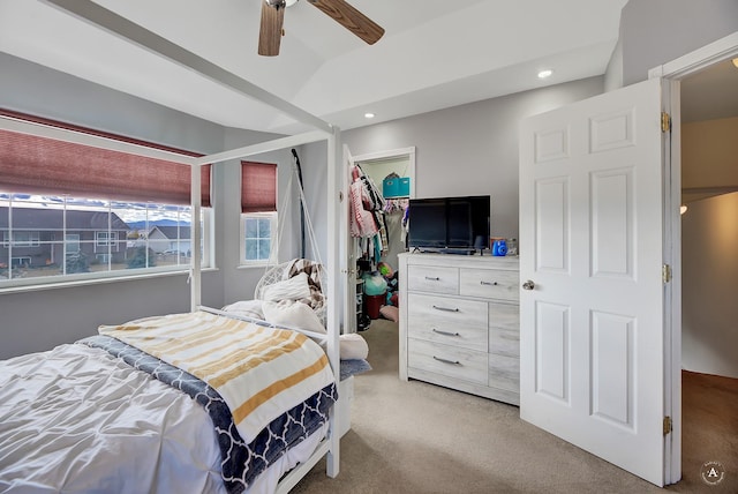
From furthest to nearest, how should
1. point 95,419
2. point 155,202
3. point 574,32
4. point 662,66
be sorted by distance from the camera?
1. point 155,202
2. point 574,32
3. point 662,66
4. point 95,419

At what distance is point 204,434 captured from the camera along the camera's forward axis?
1064mm

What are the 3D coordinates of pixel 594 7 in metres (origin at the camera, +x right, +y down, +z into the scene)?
(1.46, -1.55, 2.01)

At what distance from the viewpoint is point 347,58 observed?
9.92 feet

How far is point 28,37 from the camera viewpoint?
208 cm

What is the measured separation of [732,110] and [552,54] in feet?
5.67

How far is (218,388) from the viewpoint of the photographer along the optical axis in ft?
3.90

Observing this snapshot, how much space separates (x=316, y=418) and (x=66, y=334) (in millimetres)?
2397

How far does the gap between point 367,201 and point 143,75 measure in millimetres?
2299

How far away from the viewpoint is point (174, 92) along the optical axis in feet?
9.41

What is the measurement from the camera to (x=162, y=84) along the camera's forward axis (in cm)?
275

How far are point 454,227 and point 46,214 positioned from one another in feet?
11.0

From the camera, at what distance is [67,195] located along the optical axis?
2.52 m

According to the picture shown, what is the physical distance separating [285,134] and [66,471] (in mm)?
3629

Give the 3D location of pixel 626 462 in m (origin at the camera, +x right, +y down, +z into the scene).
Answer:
(1.38, 1.15, 1.66)

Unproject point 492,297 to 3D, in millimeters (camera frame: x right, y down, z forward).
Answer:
(926, 375, 2322)

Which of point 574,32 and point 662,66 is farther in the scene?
point 574,32

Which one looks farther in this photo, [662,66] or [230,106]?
[230,106]

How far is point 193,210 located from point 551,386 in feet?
9.20

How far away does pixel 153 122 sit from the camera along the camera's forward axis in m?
3.00

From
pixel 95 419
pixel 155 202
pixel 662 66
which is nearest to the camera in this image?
pixel 95 419

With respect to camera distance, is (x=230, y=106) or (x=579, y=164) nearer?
(x=579, y=164)

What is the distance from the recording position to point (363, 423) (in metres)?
2.10
